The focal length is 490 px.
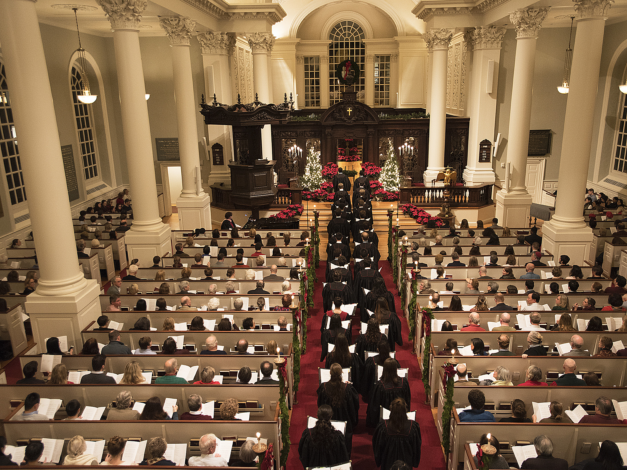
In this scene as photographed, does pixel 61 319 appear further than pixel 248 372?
Yes

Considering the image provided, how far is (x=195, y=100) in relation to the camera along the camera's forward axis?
22.5 metres

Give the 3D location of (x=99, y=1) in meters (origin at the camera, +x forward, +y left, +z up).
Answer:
(11.57, 5.03, 5.50)

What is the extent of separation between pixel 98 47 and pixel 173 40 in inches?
353

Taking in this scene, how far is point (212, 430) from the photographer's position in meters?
6.34

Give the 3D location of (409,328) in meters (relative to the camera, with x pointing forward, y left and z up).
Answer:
(10.70, -2.13, -2.06)

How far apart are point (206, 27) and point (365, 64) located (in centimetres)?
1355

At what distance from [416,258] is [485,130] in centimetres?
1250

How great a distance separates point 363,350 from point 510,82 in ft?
60.6

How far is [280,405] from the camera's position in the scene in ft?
22.4

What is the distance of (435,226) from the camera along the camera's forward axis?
1653 cm

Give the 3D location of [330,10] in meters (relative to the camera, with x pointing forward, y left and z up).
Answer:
(29.39, -1.01, 13.58)

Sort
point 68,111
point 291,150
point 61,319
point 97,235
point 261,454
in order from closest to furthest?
point 261,454 → point 61,319 → point 97,235 → point 68,111 → point 291,150

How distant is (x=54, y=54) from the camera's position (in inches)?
757

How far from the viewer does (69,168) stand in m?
20.1

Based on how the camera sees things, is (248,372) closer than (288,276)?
Yes

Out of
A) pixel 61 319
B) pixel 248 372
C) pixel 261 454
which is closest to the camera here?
pixel 261 454

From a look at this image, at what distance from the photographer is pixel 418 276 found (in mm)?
11595

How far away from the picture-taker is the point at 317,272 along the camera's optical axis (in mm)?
15117

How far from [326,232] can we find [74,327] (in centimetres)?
1088

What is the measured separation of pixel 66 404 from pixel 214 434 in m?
2.45

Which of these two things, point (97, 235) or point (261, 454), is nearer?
point (261, 454)

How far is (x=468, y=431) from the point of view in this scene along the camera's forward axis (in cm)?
631
